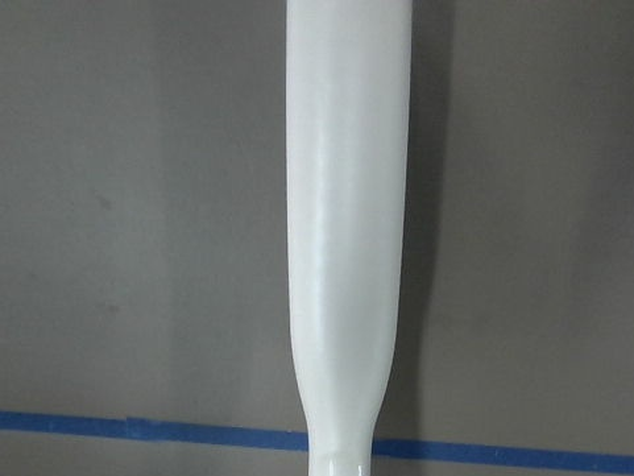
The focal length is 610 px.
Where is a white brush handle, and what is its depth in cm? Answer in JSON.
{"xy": [347, 45], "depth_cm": 18.0}
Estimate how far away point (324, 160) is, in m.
0.192
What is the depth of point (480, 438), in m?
0.281
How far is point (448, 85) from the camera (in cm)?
23.6
